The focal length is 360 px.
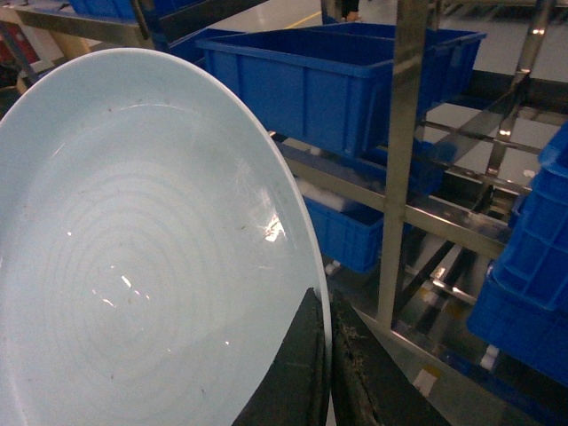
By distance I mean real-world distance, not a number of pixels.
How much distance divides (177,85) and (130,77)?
0.02 meters

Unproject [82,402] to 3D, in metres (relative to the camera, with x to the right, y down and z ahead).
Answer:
(-0.080, 0.070, 0.138)

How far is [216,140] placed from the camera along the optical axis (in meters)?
0.12

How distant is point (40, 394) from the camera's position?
143 mm

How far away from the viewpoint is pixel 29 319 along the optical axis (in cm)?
15.1

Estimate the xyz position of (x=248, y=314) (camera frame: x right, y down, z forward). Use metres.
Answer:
(-0.013, 0.030, 0.115)

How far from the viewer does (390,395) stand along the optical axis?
64 millimetres

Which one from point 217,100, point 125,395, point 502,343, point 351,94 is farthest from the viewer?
point 502,343

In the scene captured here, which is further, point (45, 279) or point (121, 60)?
point (45, 279)

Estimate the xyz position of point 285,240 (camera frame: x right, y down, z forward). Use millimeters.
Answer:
(-1, 5, 105)

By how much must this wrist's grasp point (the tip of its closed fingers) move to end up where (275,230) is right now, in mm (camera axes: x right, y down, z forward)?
(-13, -20, 7)

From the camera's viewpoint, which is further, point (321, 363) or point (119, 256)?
point (119, 256)

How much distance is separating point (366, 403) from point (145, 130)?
0.12m

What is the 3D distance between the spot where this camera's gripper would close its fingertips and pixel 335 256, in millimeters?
948

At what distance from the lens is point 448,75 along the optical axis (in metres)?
0.94

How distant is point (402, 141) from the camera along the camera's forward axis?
52.0cm

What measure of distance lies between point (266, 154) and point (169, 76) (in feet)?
0.15

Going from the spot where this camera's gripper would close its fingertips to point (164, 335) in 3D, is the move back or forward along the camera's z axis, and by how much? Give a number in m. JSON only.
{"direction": "forward", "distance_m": 0.028}

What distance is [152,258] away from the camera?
0.13 meters

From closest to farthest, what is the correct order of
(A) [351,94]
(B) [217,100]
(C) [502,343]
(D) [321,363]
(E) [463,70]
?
(D) [321,363] < (B) [217,100] < (A) [351,94] < (C) [502,343] < (E) [463,70]

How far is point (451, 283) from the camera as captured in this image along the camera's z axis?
1234 millimetres

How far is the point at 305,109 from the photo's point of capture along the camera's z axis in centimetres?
70.4

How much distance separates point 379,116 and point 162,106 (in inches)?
23.89

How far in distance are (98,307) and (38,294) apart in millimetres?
32

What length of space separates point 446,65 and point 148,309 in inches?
39.35

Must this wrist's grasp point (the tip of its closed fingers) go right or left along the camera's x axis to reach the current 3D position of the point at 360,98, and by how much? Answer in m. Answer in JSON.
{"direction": "right", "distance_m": 0.115}

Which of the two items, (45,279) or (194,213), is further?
(45,279)
